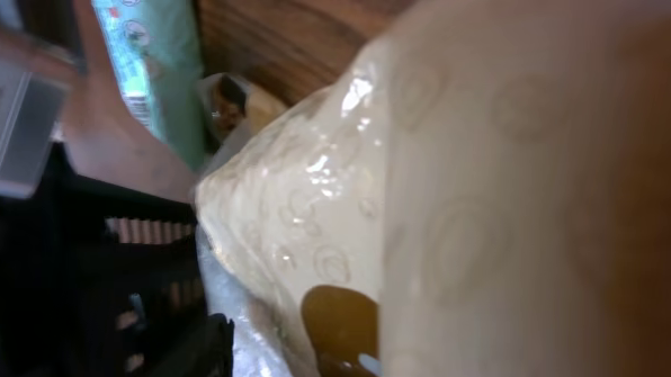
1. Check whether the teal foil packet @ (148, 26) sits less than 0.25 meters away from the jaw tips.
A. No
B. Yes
B. Yes
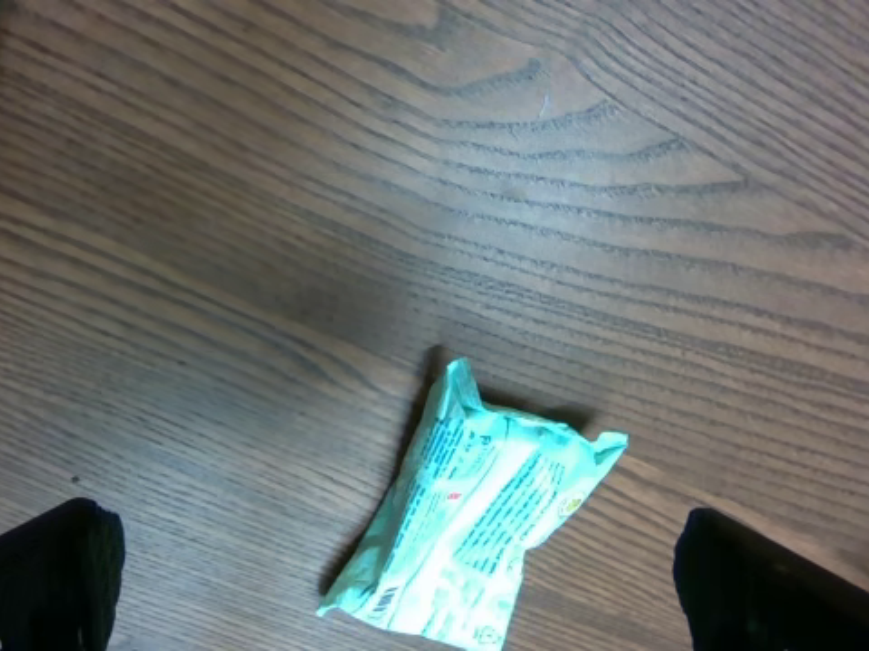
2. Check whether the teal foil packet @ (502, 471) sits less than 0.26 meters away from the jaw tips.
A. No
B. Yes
B. Yes
